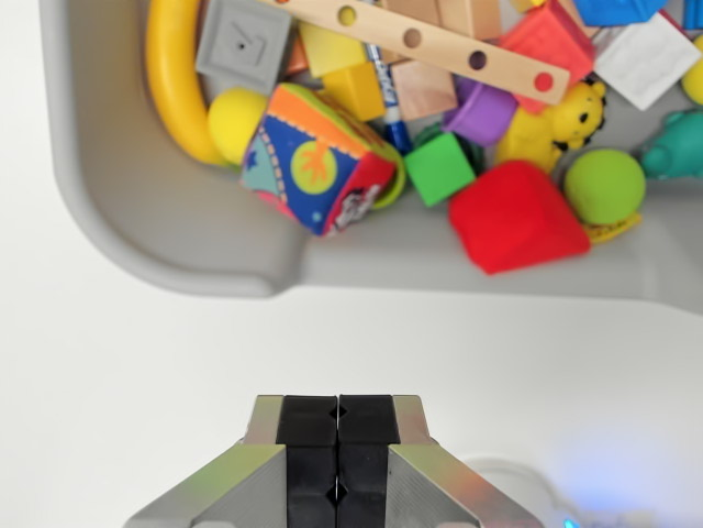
| the small green cube at <439, 166> depth estimate | 451 millimeters |
| range the plain white worktop at <132, 375> to the green ball at <603, 185> | 461 millimeters |
| Distance (point <203, 227>, the blue marker pen at <385, 92>) | 179 millimeters |
| the teal toy at <674, 146> depth estimate | 439 millimeters |
| the large red soft block at <513, 218> distance from lens | 420 millimeters |
